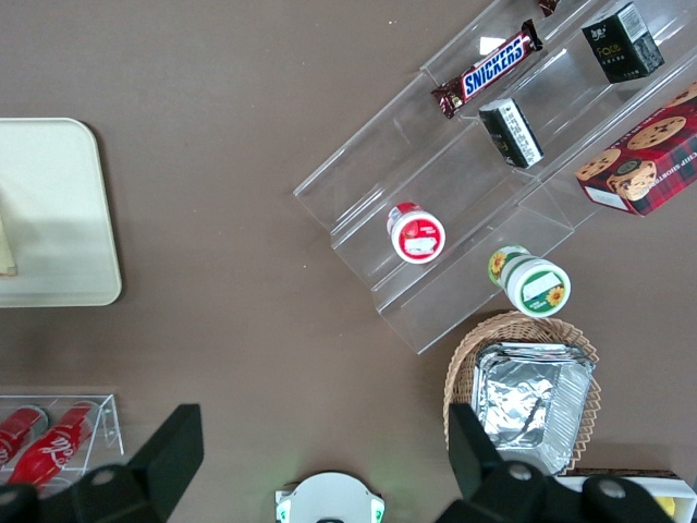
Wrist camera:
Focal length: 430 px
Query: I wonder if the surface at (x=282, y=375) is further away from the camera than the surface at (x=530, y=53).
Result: Yes.
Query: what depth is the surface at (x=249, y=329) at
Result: Approximately 653 millimeters.
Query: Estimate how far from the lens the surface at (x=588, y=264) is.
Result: Approximately 639 millimeters.
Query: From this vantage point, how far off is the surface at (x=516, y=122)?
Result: Approximately 425 millimeters.
